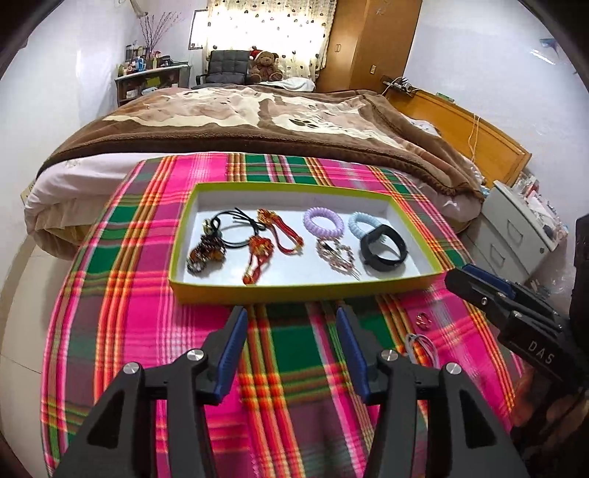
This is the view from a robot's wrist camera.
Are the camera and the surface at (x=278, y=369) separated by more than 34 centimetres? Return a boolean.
false
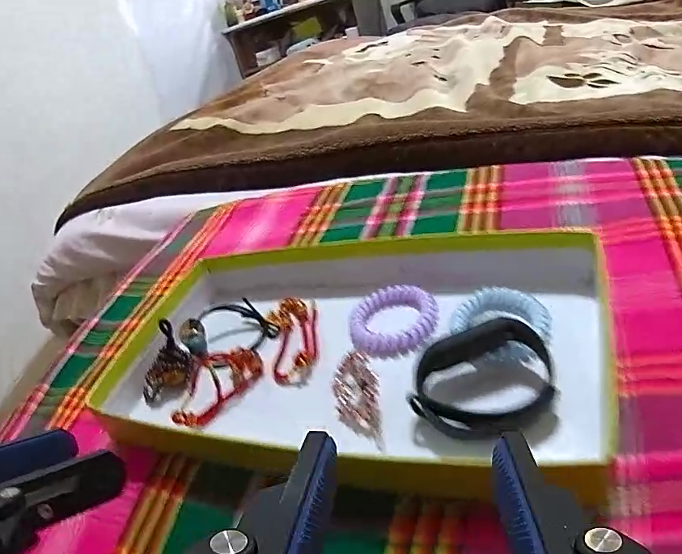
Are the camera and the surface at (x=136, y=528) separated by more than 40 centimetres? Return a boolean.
false
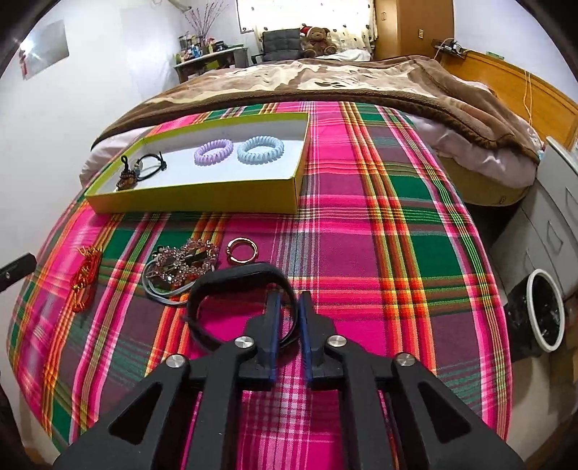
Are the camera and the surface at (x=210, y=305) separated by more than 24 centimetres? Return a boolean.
false
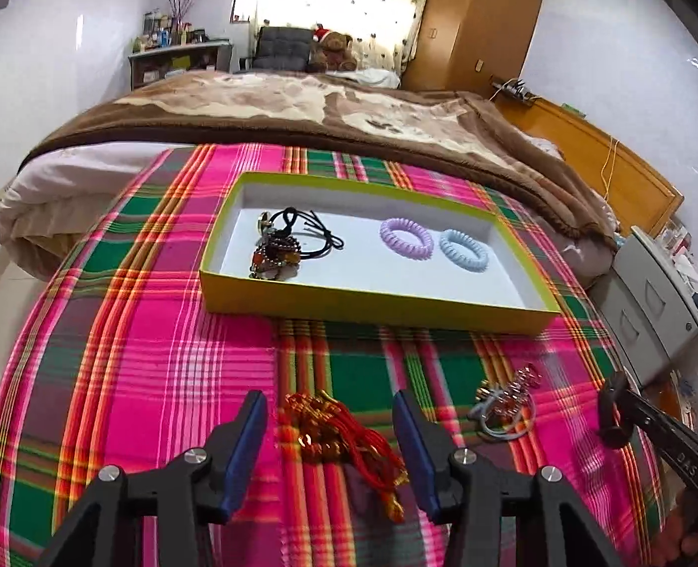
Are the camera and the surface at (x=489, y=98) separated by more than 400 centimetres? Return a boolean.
false
